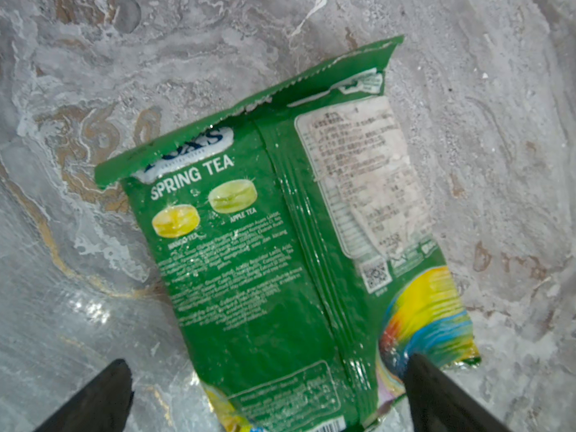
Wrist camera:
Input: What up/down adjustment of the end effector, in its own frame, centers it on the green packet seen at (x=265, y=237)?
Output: 3.2 centimeters up.
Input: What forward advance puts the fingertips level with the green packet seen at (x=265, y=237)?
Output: The green packet seen at (x=265, y=237) is 3.1 centimeters ahead.
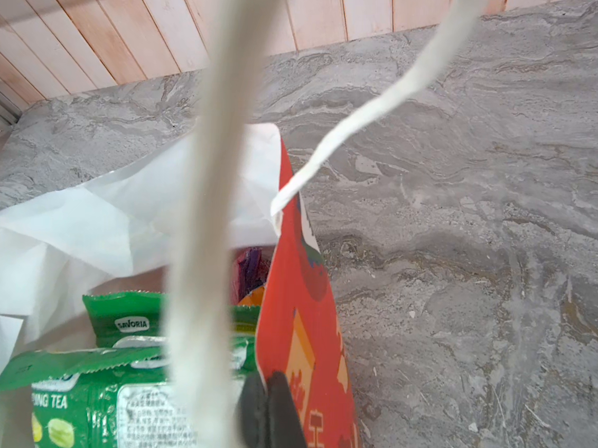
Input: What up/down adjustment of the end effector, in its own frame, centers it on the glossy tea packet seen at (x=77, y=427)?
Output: 6.5 centimeters down.
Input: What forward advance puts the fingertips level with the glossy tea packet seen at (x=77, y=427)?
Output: The glossy tea packet seen at (x=77, y=427) is 3.2 centimeters ahead.
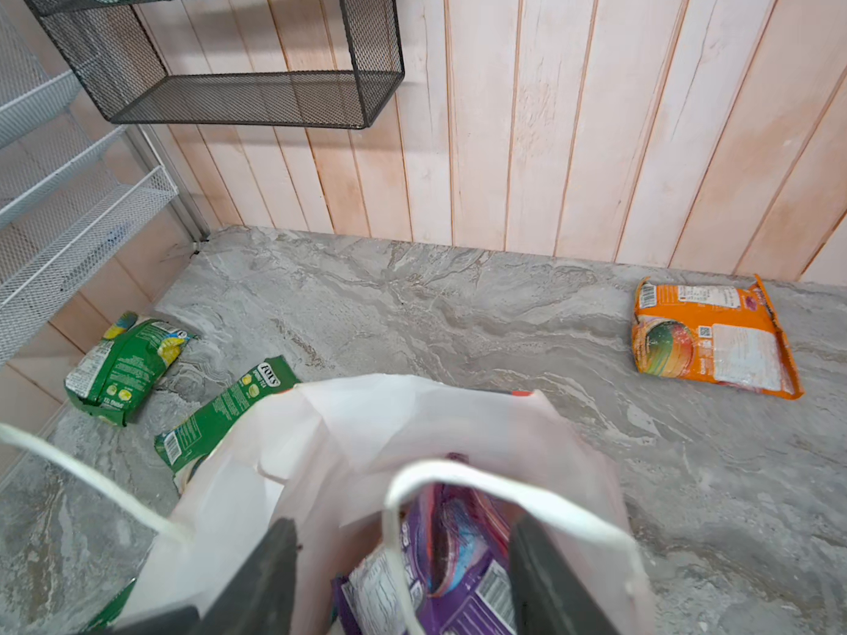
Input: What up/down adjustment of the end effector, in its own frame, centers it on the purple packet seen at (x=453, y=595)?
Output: 13.9 centimeters down.
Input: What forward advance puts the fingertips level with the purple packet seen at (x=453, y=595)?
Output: The purple packet seen at (x=453, y=595) is 6.8 centimeters ahead.
